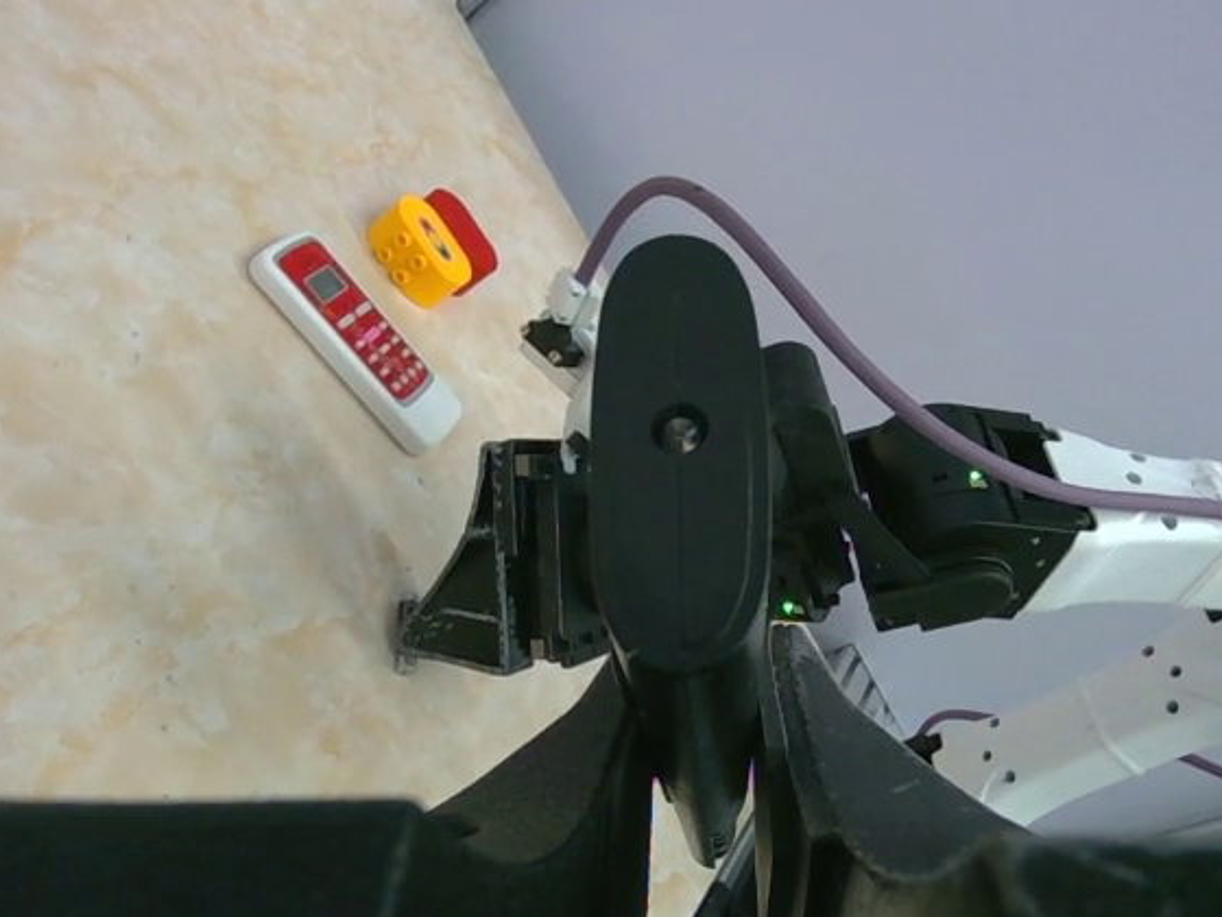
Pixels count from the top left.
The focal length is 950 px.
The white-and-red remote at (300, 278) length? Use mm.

133

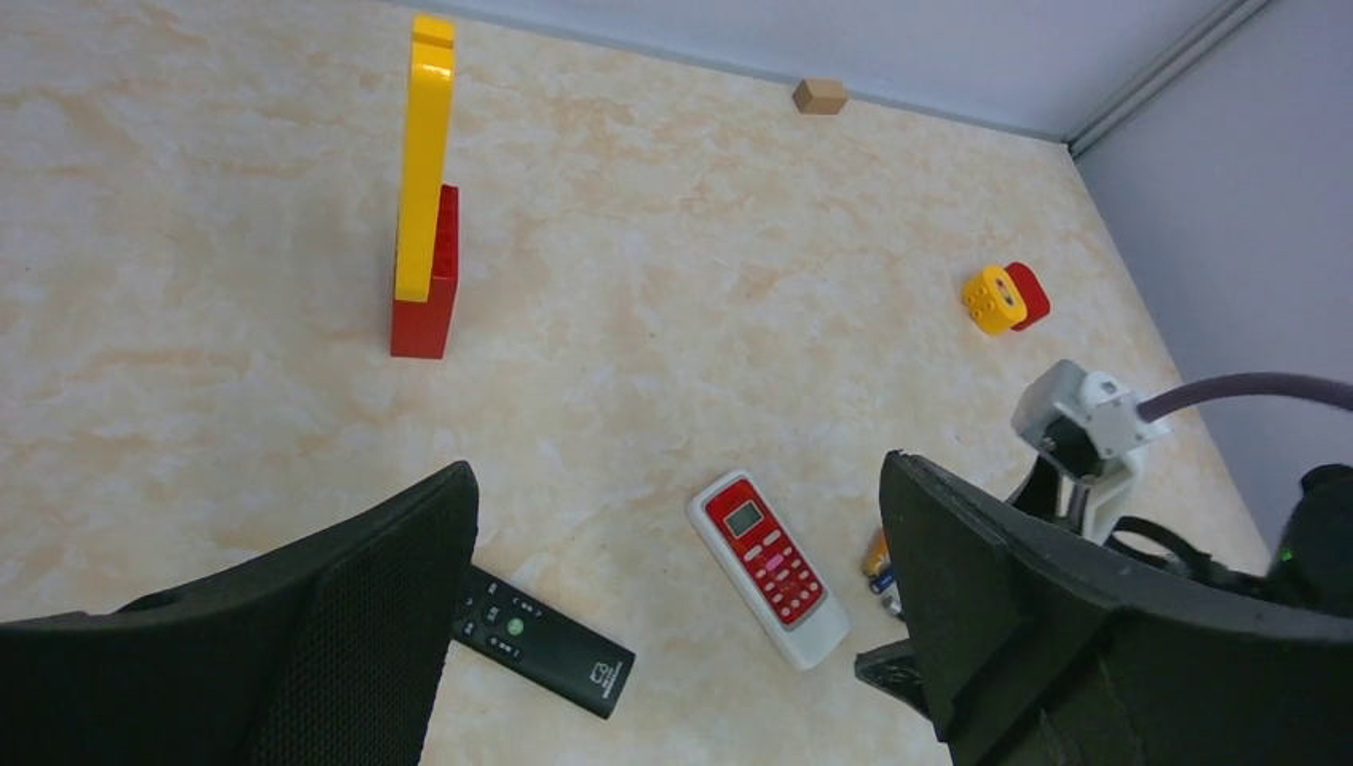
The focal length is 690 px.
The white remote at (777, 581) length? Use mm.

133

